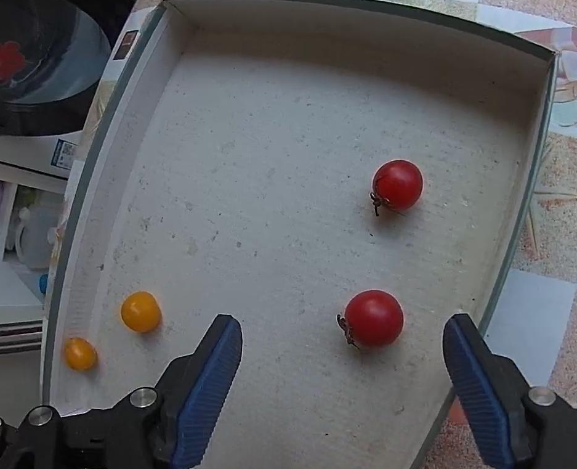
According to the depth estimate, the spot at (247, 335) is 174 millimeters from the camera.
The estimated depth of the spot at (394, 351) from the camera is 148 millimeters.
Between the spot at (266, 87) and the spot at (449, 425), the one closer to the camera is the spot at (449, 425).
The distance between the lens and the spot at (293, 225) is 170 millimeters.
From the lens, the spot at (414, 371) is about 144 millimeters away.
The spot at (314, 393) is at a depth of 159 millimeters.
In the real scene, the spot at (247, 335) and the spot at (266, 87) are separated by 123 millimeters, point to point.
